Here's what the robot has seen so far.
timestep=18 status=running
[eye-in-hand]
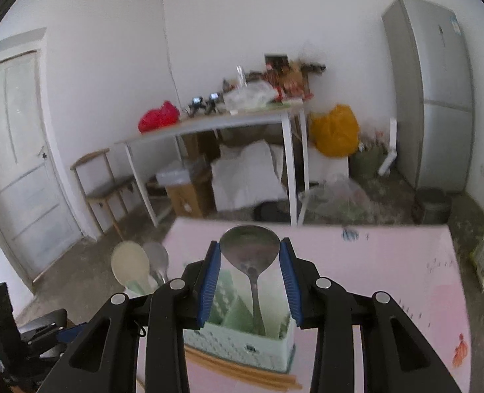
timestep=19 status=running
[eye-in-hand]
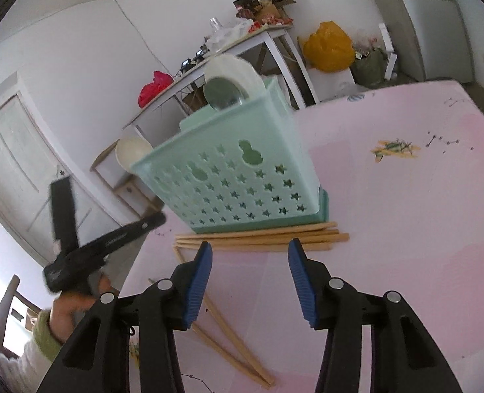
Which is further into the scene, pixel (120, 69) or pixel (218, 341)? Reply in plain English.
Given pixel (120, 69) and pixel (218, 341), the farther one from the lens is pixel (120, 69).
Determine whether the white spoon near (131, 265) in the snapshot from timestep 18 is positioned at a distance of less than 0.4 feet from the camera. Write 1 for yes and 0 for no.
0
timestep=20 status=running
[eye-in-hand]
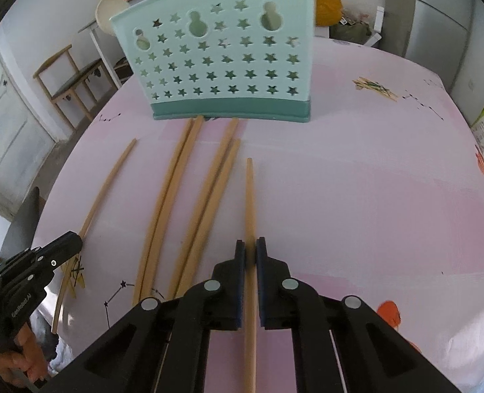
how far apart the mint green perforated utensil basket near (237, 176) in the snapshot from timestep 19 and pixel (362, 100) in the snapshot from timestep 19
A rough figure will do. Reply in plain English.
The 3D distance between the mint green perforated utensil basket near (237, 176) in the snapshot from timestep 19 and pixel (362, 100) in the snapshot from timestep 19 comes to 1 foot.
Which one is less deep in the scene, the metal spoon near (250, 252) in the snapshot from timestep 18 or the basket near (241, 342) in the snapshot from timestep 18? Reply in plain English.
The metal spoon near (250, 252) in the snapshot from timestep 18 and the basket near (241, 342) in the snapshot from timestep 18 differ in depth, and the closer of them is the metal spoon.
